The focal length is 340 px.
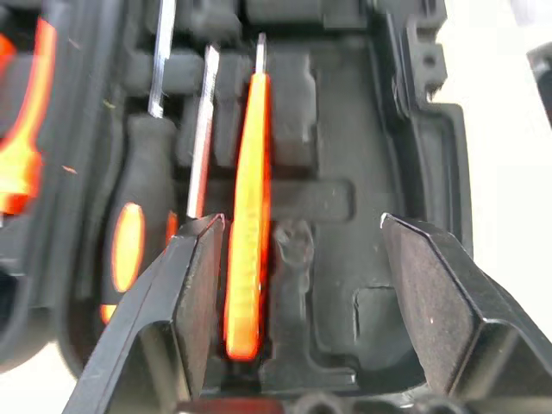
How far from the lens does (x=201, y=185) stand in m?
0.136

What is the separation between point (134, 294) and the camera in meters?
0.079

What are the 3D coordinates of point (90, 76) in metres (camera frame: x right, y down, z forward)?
(-0.078, -0.055, 0.142)

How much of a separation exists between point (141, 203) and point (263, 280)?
54mm

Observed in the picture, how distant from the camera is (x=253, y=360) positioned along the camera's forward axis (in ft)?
0.378

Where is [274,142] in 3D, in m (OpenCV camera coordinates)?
(-0.001, -0.026, 0.135)

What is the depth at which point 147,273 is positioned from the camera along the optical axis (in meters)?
0.096

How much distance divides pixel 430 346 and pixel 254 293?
5.4 cm

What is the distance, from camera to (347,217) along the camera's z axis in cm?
14.3

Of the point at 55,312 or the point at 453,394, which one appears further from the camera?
the point at 55,312

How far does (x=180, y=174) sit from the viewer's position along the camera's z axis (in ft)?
0.464

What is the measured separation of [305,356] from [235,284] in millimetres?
34

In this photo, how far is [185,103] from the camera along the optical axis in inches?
5.72

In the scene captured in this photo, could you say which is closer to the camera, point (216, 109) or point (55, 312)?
point (55, 312)

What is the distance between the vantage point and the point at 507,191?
0.143 meters

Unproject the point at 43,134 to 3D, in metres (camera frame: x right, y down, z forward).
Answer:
(-0.093, -0.030, 0.136)

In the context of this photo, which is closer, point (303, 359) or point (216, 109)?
point (303, 359)

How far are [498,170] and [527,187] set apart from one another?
0.013 metres

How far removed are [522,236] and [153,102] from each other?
16.3 cm

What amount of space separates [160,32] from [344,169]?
10.6 cm

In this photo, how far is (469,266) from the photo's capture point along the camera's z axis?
7.9 centimetres

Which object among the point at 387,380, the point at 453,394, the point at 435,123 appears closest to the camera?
the point at 453,394

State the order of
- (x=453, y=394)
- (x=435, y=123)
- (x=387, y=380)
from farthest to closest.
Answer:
(x=435, y=123), (x=387, y=380), (x=453, y=394)
